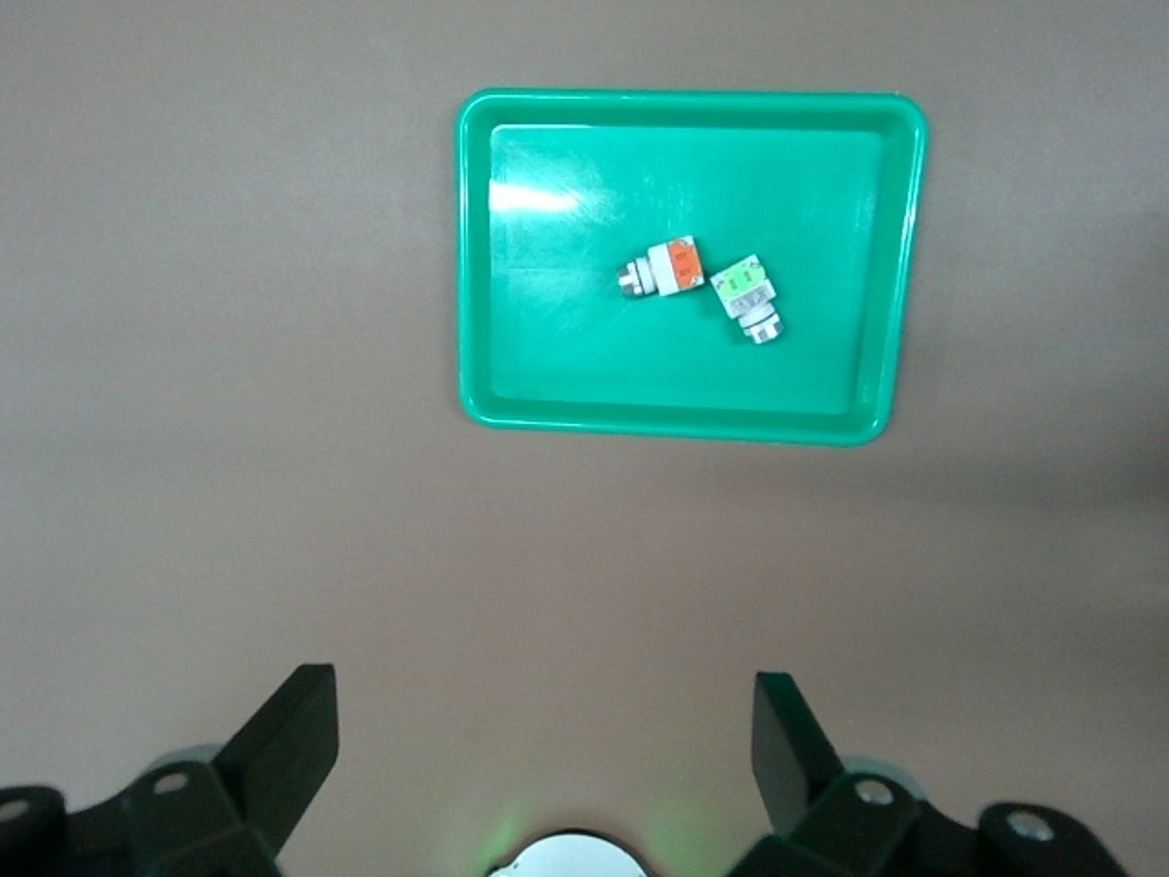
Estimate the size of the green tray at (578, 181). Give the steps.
Physical span ≈ 33.7 cm
Edge pixels: (459, 265), (908, 270)
Span in the image = √((908 − 459)² + (270 − 265)²) = 449 px
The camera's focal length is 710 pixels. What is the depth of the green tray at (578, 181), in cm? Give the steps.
Depth = focal length × physical span ÷ span in the image = 710 × 33.7 ÷ 449 = 53.3 cm
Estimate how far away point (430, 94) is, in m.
0.536
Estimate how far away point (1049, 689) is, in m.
0.616
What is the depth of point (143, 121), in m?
0.559
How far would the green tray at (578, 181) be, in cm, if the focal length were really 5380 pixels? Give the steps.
Depth = focal length × physical span ÷ span in the image = 5380 × 33.7 ÷ 449 = 403.8 cm
